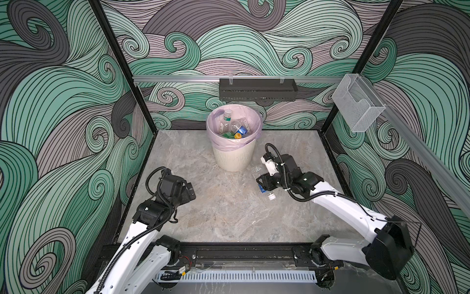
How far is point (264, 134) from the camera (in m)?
1.212
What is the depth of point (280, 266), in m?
0.729
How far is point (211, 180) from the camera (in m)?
0.992
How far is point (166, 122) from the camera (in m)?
1.226
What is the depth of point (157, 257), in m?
0.594
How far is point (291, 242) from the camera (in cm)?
79.4
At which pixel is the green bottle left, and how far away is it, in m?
(229, 135), 0.921 m
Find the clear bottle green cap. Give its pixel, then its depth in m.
(226, 127), 0.971 m
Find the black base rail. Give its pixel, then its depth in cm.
(192, 256), 74.3 cm
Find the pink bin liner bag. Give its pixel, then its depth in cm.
(216, 115), 94.1 cm
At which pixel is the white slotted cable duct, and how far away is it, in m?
(300, 276), 0.710 m
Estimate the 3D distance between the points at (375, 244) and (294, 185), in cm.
23.4
